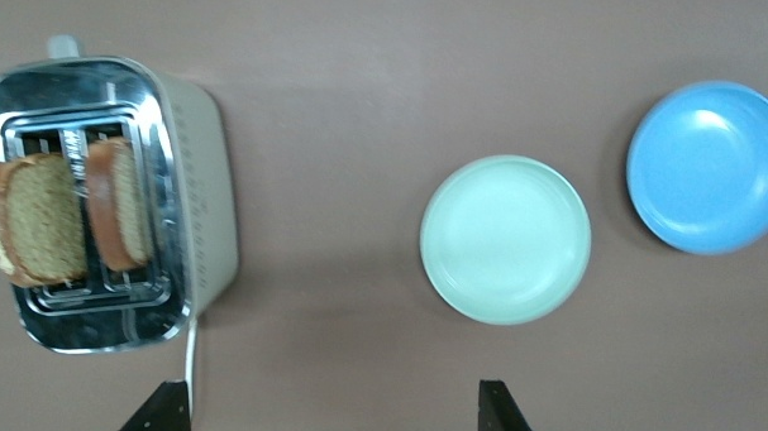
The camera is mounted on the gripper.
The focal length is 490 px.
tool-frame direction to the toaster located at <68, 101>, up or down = up
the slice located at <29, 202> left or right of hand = left
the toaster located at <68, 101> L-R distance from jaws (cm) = 23 left
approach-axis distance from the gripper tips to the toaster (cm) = 24
